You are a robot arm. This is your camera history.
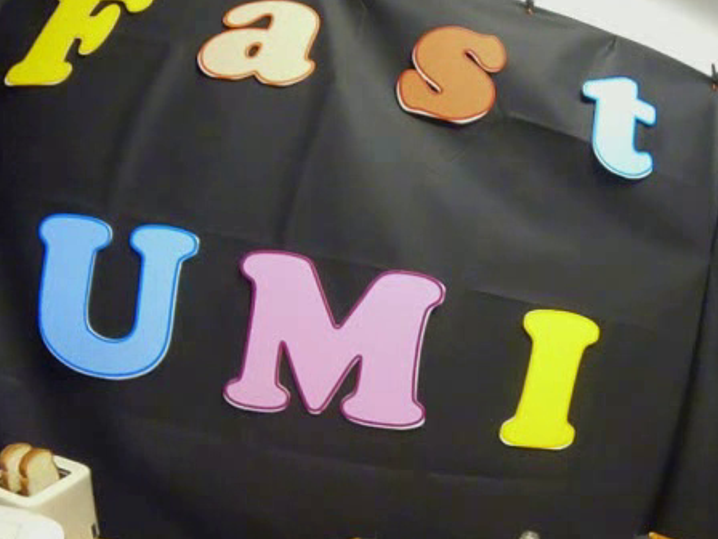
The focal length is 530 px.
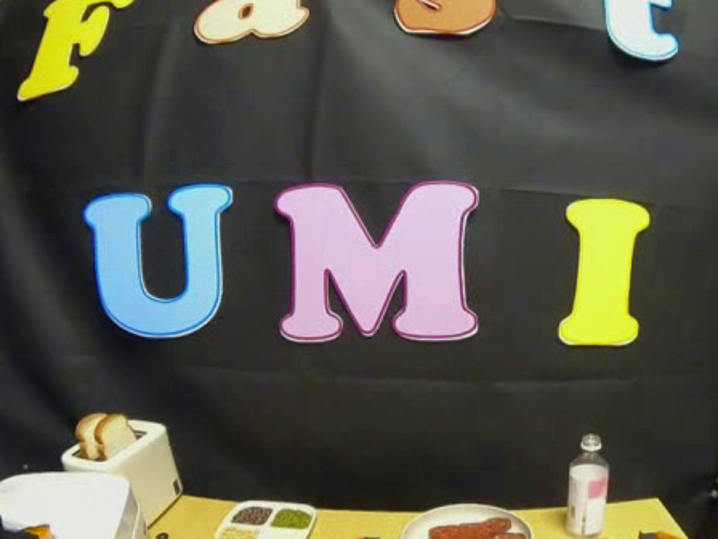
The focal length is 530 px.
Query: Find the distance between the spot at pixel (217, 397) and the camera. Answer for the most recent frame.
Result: approx. 94.3 cm
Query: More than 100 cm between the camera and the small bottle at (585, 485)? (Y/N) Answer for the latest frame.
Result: N
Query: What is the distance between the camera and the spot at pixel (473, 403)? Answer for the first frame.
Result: approx. 87.2 cm
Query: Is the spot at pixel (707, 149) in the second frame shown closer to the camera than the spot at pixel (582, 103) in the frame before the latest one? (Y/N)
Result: Y
